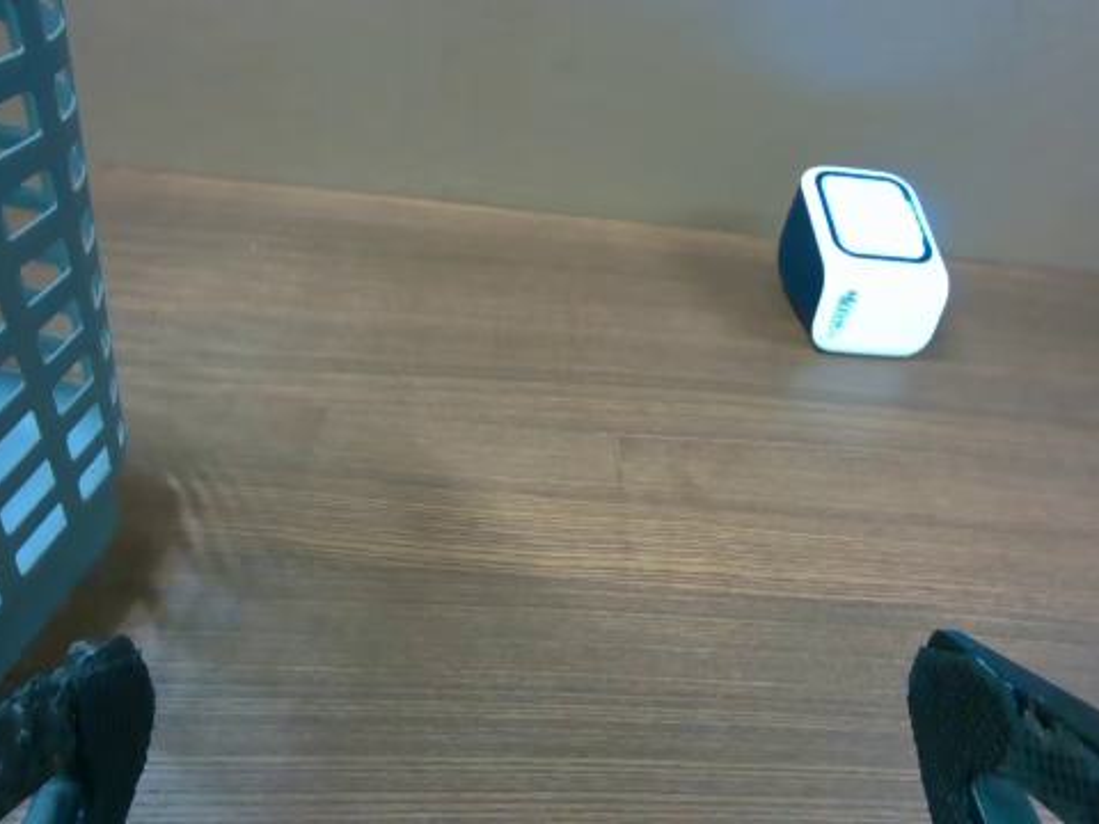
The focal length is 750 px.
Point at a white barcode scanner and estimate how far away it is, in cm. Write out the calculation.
Pixel: (862, 271)
Opposite edges: (779, 262), (942, 262)
Size in pixels = 942 - 779 = 163 px
Physical size ≈ 10.7 cm
Distance from the camera = focal length × physical size / size in pixels = 750 × 10.7 / 163 = 49.2 cm
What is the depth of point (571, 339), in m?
0.48
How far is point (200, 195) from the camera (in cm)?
57.5
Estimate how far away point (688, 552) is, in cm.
35.8
